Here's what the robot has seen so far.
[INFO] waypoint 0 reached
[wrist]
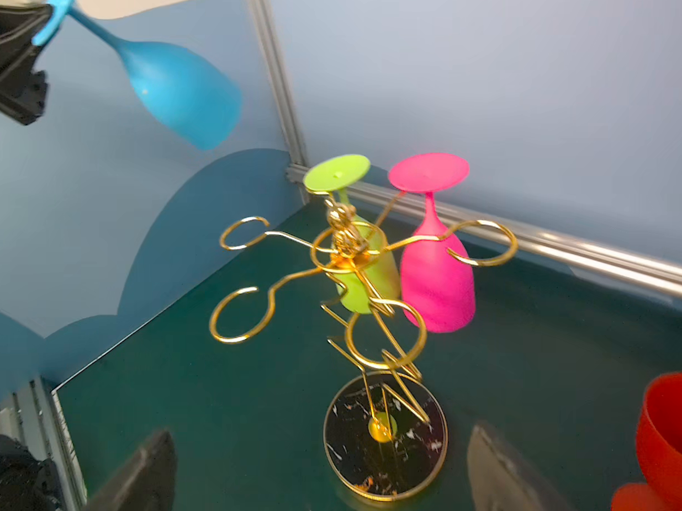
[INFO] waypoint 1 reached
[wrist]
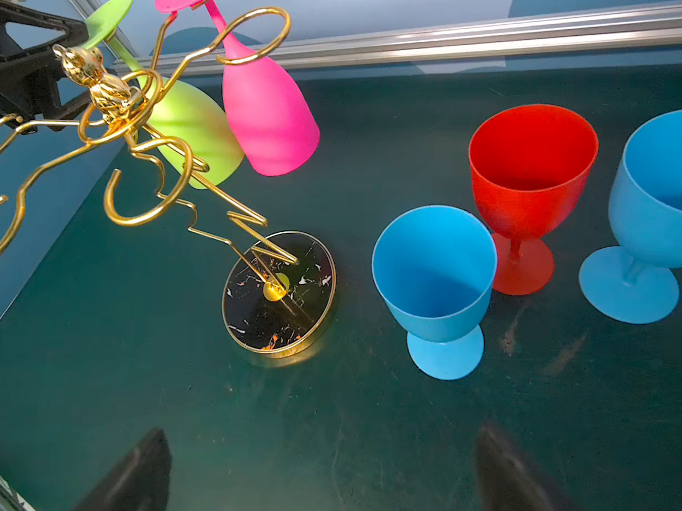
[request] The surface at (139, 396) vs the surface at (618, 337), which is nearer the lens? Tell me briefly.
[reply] The surface at (618, 337) is closer to the camera.
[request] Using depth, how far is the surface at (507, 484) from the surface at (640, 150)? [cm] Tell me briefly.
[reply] Just about 28.7 cm.
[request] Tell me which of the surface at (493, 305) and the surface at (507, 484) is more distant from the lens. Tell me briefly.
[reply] The surface at (493, 305) is deeper.
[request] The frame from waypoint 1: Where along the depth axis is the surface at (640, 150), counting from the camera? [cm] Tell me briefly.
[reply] Somewhere near 27.8 cm.
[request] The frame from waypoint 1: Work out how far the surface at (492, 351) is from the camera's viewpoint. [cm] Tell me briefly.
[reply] Around 38.9 cm.
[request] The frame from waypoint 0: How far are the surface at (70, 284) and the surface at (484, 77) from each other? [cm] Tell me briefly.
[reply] Best guess: 83.0 cm.
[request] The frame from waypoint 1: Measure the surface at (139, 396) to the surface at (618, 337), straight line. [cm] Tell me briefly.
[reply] My estimate is 53.7 cm.
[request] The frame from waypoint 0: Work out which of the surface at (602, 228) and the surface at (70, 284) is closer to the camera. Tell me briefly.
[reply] The surface at (602, 228) is closer to the camera.
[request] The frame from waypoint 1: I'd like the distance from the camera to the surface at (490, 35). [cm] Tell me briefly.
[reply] 48.7 cm.
